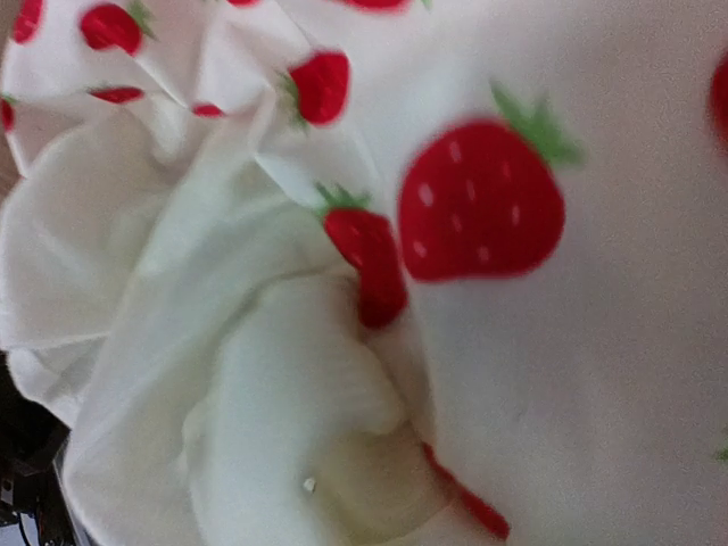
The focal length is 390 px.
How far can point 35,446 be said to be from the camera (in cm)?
12.9

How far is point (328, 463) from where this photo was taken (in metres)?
0.076
